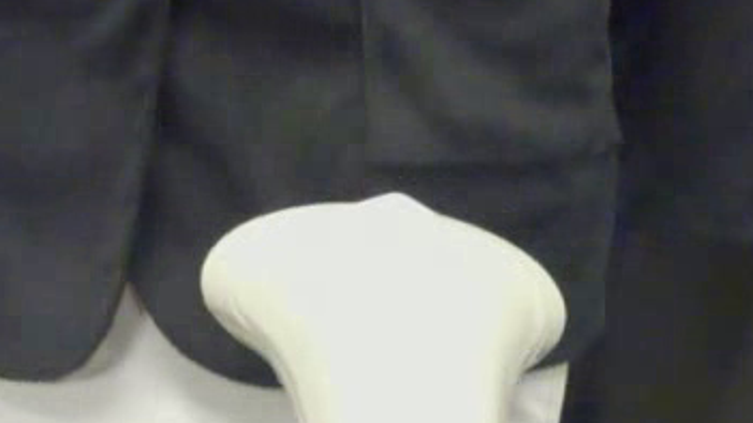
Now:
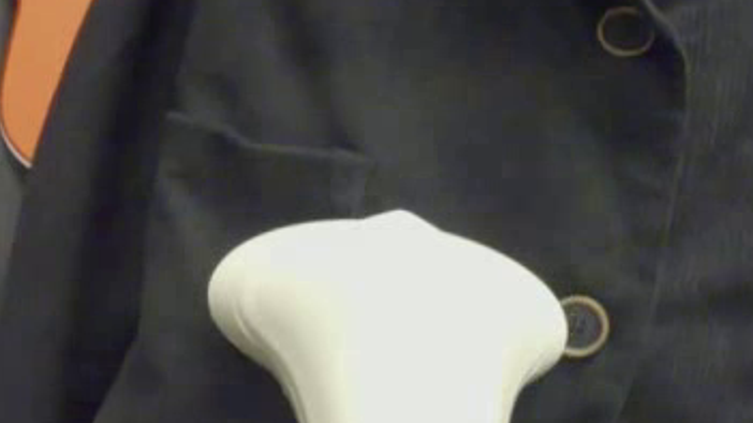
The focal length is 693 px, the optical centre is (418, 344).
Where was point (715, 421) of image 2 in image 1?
out of view
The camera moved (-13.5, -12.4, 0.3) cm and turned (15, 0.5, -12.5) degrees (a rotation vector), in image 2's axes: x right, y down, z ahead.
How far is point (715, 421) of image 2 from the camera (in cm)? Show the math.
Match in image 1: out of view, so can't triangulate
Depth by eye: about 24.5 cm
